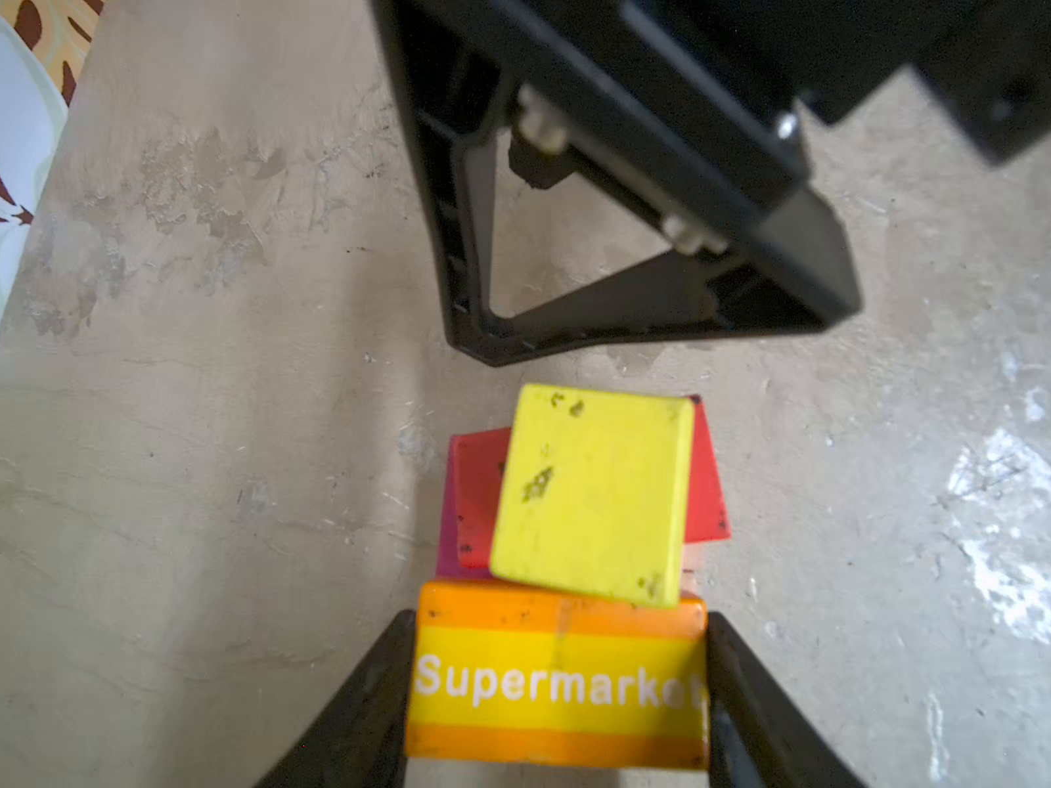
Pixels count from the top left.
The red block at pixel (471, 480) and the yellow cube at pixel (594, 494): which of them is farther from the lens? Reply in plain English. -> The red block.
Find the true width of the yellow cube at pixel (594, 494). Reply in plain English. -> Roughly 2.8 cm.
How far is the orange block at pixel (550, 677) located from the yellow cube at pixel (594, 494)? Reply in plain English. -> Approximately 4.2 cm.
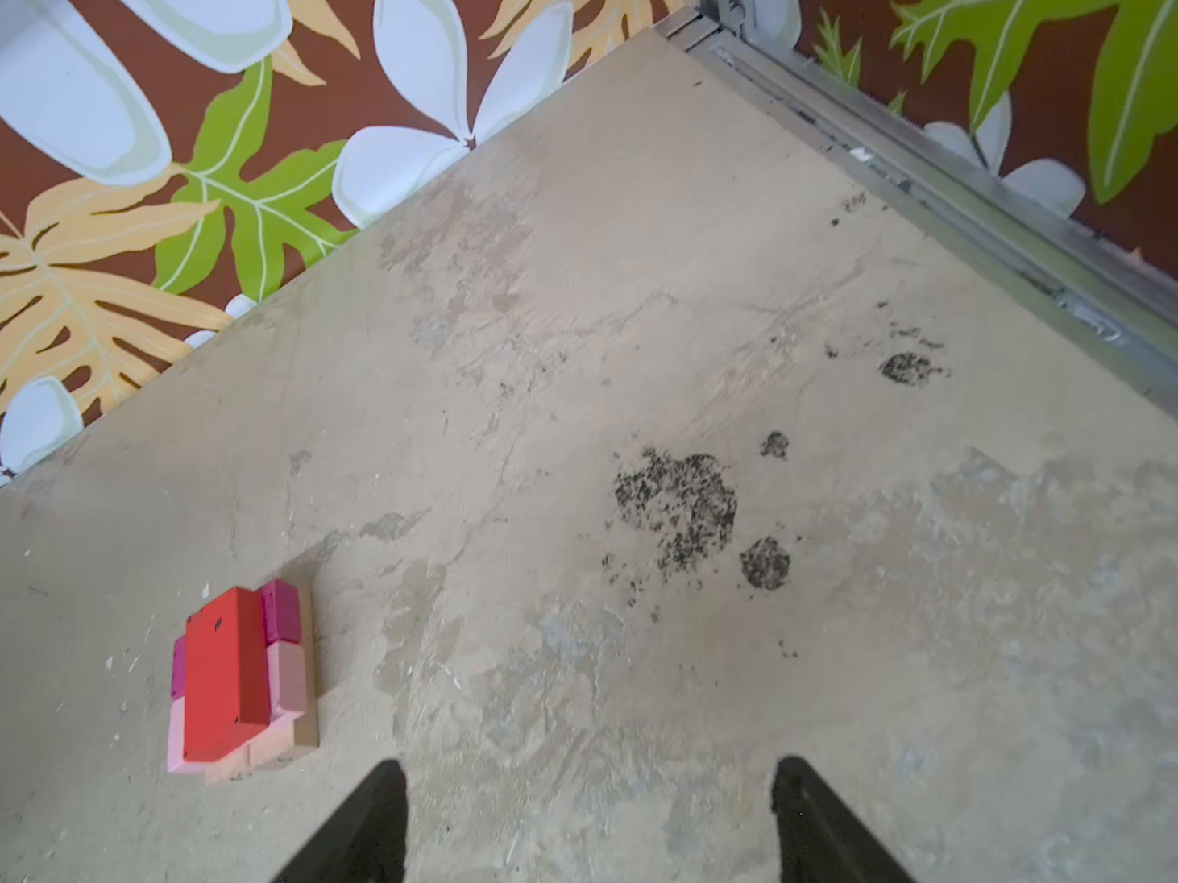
Find the true width of the red block at pixel (226, 636). Reply in plain English. -> Roughly 3.6 cm.
How far is the pale pink block at pixel (285, 656) located from the magenta block at pixel (279, 595)? Reply in plain English. -> Approximately 3.0 cm.
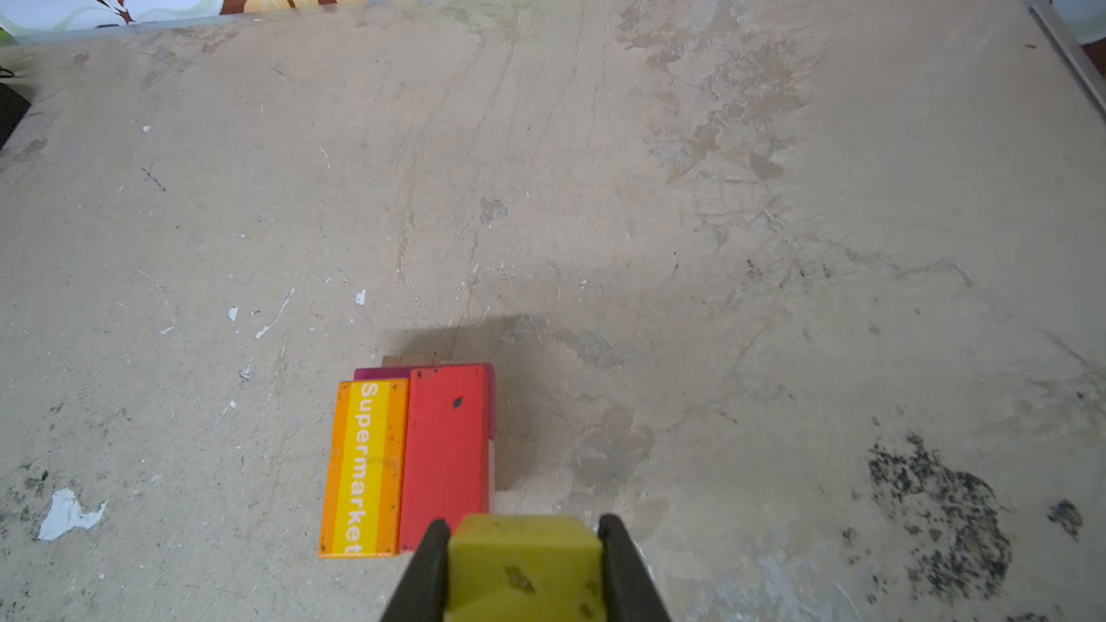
Find the true width of the orange block at pixel (372, 404). Reply in plain English. -> Roughly 2.8 cm.
How far is the orange block at pixel (372, 404) located from the yellow-green block at pixel (523, 616)? Reply in plain English. -> Approximately 11.2 cm.
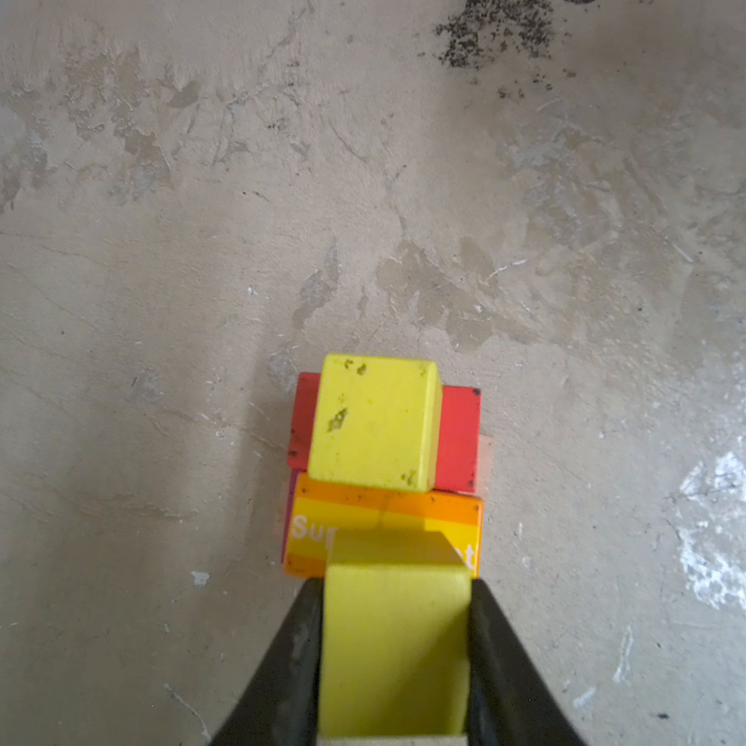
Find the true width of the yellow block at pixel (373, 446). Reply in plain English. -> Roughly 3.0 cm.
How far is the yellow block at pixel (373, 446) located from the red block at pixel (460, 400)? Reply in plain English. -> Approximately 3.9 cm.
